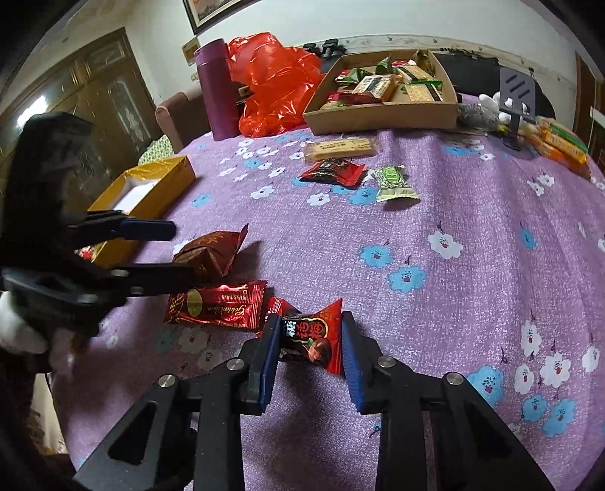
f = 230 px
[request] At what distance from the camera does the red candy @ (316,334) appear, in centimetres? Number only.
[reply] 10.9
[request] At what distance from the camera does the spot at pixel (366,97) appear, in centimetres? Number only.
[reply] 22.0
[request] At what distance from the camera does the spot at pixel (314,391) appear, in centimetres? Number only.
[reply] 10.6
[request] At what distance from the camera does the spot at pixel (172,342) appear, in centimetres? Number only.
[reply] 14.1
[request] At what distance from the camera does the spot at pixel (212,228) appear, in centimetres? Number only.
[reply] 21.6
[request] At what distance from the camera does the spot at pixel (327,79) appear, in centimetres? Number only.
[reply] 32.4
